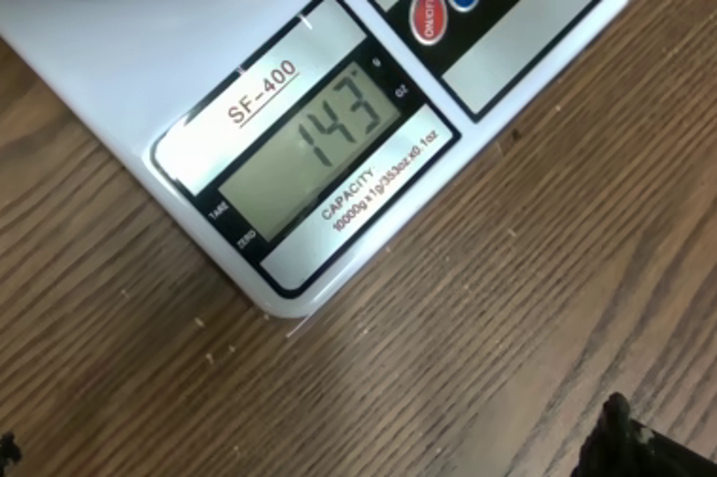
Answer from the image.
how far left right up down to get on the scale at [72, 53]
Left by 2.3 inches / up by 1.6 inches.
Along the gripper's pointing direction, how far is the fingertip plane from the scale at [72, 53]?
About 3.7 inches.
Along the approach axis, how far is the display at [328, 129] ahead of the jaws?
About 3.6 inches.
